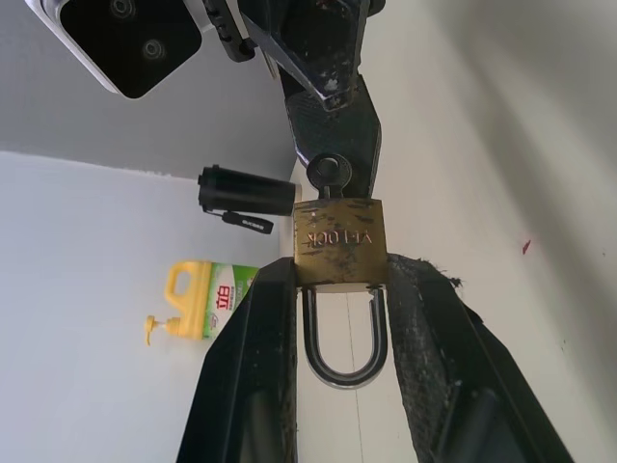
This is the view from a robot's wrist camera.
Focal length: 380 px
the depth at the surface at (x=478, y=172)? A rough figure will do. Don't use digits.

twenty-one centimetres

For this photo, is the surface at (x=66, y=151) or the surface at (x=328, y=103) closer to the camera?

the surface at (x=328, y=103)

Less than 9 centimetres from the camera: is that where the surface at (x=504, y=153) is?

no

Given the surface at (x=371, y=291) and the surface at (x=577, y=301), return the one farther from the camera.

the surface at (x=577, y=301)

